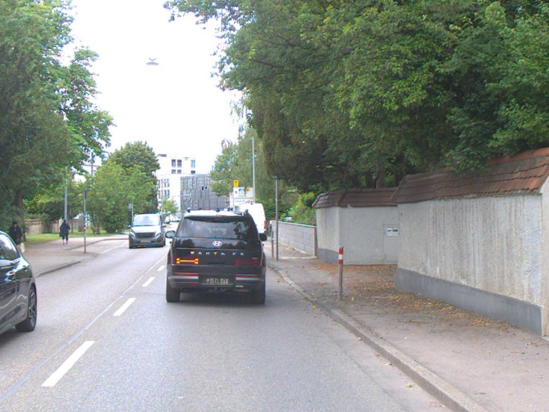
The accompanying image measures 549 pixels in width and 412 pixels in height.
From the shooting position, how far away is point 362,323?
40.7 ft

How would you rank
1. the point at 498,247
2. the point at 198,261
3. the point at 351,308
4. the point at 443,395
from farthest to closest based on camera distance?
the point at 198,261 > the point at 351,308 > the point at 498,247 > the point at 443,395

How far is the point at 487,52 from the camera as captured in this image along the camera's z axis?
11.1 m

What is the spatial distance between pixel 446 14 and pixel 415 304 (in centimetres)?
496

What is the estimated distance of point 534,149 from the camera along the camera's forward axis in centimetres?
1114

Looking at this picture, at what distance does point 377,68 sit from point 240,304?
608 centimetres

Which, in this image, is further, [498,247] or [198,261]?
[198,261]

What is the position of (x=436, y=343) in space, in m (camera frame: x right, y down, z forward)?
(1.92, 1.55, 10.21)

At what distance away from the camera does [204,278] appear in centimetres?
1476

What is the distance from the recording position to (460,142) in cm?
1402

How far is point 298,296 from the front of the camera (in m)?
18.0

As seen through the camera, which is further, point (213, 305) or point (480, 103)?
point (213, 305)

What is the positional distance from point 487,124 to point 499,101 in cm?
35

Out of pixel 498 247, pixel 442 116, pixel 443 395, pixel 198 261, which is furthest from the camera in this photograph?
pixel 198 261

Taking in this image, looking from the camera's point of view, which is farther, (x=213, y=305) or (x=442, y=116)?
(x=213, y=305)

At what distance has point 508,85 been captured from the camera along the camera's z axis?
35.7 ft

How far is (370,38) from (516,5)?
217 cm

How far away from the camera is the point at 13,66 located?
87.4ft

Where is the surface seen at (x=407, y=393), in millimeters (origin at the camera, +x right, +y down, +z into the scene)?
(1217, 1642, 7894)

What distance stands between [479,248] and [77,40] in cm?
5110

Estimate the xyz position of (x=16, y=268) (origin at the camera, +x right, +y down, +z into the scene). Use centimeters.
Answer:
(-331, 76, 1082)

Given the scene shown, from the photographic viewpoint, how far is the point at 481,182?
13.1 m

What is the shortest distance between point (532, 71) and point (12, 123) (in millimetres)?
19481
